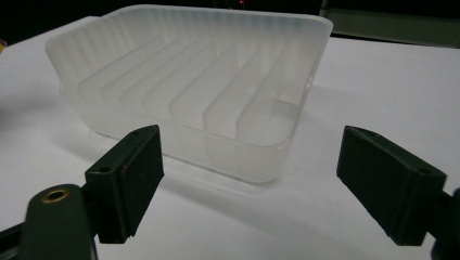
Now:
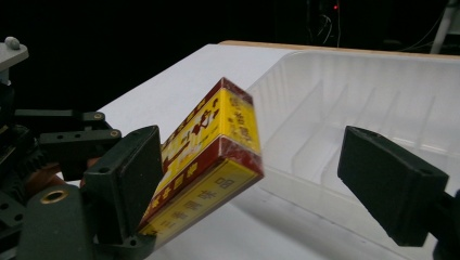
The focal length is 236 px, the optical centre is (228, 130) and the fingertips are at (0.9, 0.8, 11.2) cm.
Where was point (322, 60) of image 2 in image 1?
[155, 13]
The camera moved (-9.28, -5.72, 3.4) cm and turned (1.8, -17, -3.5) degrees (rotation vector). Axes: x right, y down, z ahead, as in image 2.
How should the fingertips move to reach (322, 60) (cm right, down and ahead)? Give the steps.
In image 1: (155, 13)
Lens distortion: small
Without the rotation = (155, 13) rotated by (-1.8, 17, 3.5) degrees = (234, 25)
Parallax in x = 234 − 322 = -88 px
Pixels from centre = 234 − 228 = 6 px
Depth = (focal length × move right − pixels from centre × move ahead) / parallax = (236 × (-9.28) − 6 × 3.4) / (-88) = (-2190.08 − 20.4) / (-88) = -2210.48 / (-88) = 25.1 cm
Right of the camera ≈ 10.0 cm
Down from the camera ≈ -7.6 cm
From the fingertips = (right, down, depth) − fingertips = (10.0, -7.6, 25.1) − (0.9, 0.8, 11.2) = (9.1, -8.4, 13.9) cm
Is that point where the fingertips would close? no
